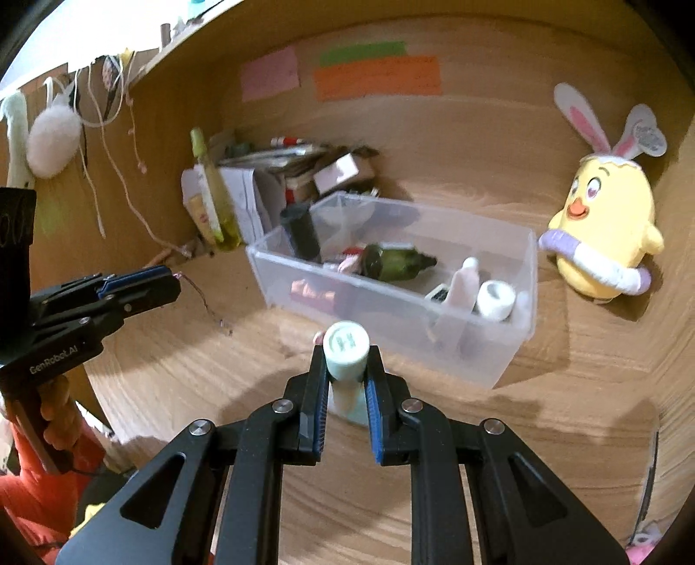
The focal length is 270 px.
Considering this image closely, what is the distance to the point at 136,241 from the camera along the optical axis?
1.267 ft

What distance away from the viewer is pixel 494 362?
16.3 cm

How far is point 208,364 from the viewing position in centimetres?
24.0

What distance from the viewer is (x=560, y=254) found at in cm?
22.1

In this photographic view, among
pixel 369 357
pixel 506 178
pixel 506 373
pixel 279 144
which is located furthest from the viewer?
pixel 279 144

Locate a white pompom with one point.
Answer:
[52,145]

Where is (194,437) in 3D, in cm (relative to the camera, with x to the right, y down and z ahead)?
(-4.3, 4.3, 6.0)

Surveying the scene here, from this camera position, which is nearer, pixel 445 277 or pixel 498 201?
pixel 445 277

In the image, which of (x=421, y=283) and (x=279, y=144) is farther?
(x=279, y=144)

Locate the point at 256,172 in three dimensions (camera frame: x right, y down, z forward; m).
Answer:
(-0.120, -0.160, 0.333)

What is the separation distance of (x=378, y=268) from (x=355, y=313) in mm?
63

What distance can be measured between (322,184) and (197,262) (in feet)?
0.819

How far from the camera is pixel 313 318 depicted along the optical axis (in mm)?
272

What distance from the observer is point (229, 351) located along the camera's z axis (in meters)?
0.252

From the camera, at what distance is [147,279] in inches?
5.20

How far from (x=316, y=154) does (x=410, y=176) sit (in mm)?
151

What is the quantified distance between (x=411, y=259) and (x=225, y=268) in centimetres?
27.5

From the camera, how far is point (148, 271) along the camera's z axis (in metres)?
0.149
